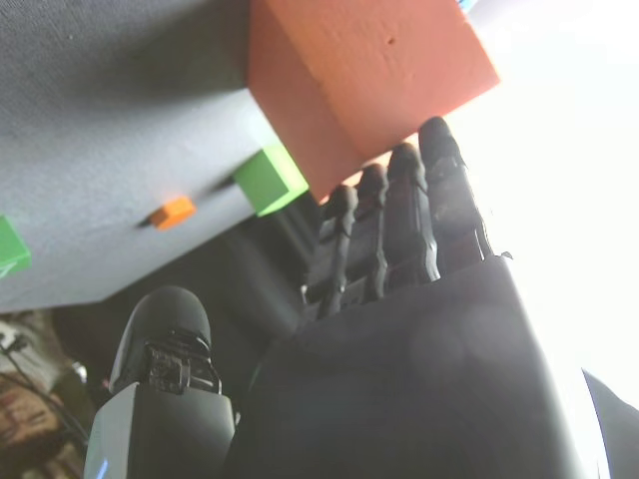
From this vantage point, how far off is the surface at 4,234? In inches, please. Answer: about 8.0 inches
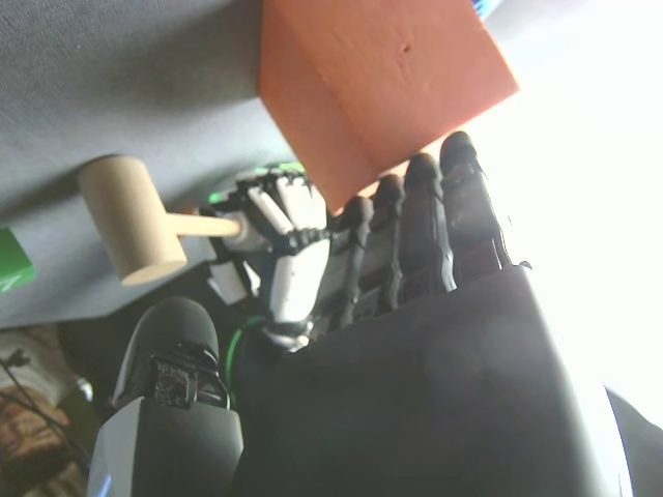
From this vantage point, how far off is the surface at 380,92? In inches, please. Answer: about 6.5 inches
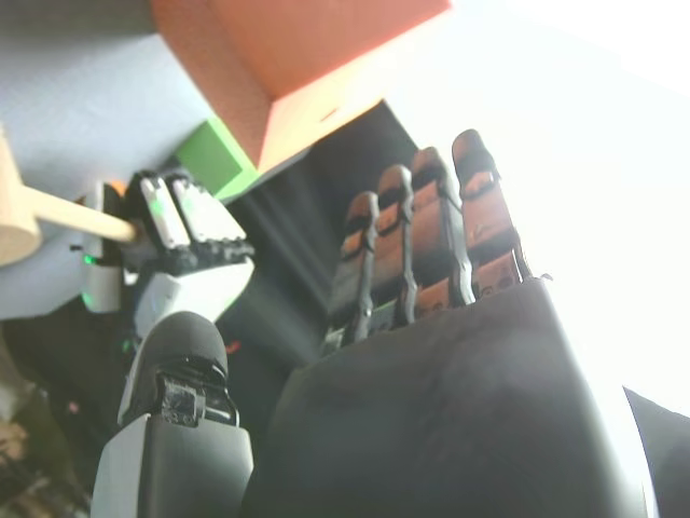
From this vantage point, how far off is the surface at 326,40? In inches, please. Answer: about 5.7 inches
